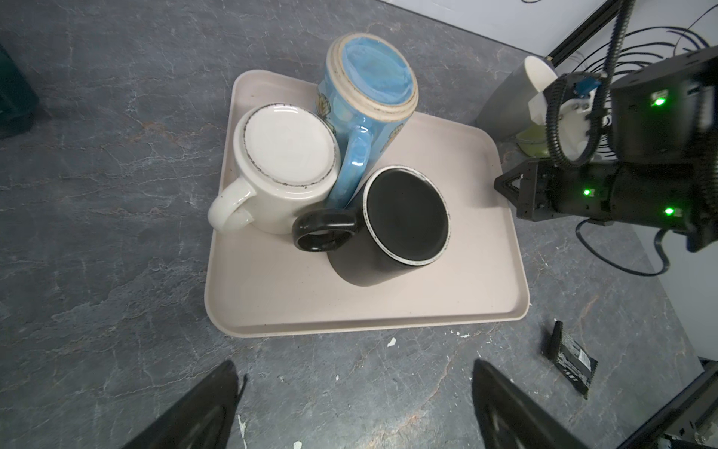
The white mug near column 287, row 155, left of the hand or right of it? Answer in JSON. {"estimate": "left"}
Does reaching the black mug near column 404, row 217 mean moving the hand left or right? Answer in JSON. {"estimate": "right"}
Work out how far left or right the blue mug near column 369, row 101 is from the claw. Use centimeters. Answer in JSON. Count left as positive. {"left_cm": -1.3}
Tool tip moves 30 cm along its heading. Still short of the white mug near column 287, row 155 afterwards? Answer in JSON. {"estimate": false}
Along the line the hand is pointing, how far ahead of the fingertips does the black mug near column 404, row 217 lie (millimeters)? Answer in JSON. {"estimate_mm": 117}
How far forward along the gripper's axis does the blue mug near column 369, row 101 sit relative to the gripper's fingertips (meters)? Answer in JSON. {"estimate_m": 0.154}
